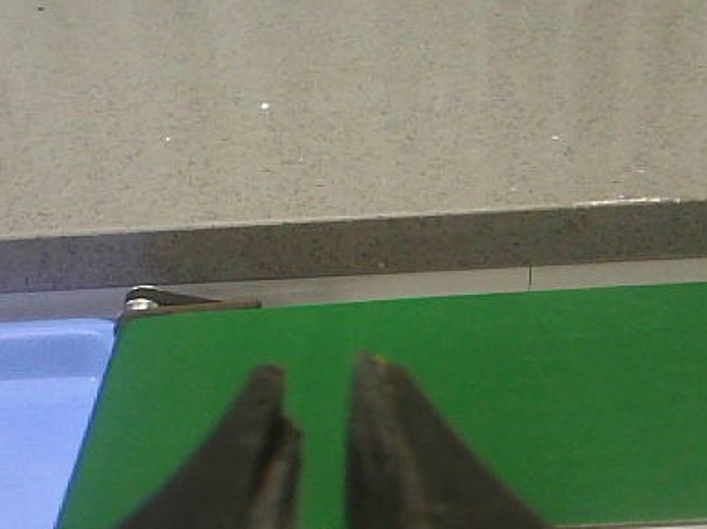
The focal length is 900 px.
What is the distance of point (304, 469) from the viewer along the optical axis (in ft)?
1.286

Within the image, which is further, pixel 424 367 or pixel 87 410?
pixel 87 410

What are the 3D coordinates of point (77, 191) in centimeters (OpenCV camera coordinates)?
(-17.1, -4.6, 55.4)

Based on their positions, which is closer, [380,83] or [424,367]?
[424,367]

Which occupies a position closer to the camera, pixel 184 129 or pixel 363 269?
pixel 363 269

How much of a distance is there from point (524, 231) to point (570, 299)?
2.27 inches

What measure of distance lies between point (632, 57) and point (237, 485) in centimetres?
64.9

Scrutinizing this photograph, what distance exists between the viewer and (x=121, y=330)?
47.7 cm

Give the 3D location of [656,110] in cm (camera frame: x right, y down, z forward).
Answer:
(19.9, -10.1, 59.3)

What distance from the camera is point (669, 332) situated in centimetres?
44.7

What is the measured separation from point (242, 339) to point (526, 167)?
204 mm

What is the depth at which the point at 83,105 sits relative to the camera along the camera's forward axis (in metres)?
0.661

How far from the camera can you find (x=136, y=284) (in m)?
0.535

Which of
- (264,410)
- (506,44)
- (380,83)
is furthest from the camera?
(506,44)

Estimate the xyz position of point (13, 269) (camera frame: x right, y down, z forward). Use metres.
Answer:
(-0.200, 0.003, 0.527)

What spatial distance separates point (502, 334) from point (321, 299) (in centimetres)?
12.8

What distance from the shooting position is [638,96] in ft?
2.011

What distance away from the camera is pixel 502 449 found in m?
0.395

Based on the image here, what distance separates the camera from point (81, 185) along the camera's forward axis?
558mm

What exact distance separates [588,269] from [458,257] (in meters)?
0.076

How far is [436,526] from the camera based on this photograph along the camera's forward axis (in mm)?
77

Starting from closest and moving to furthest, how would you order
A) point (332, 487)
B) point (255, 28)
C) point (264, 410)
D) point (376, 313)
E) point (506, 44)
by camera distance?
point (264, 410) < point (332, 487) < point (376, 313) < point (506, 44) < point (255, 28)

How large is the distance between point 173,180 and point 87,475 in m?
0.215
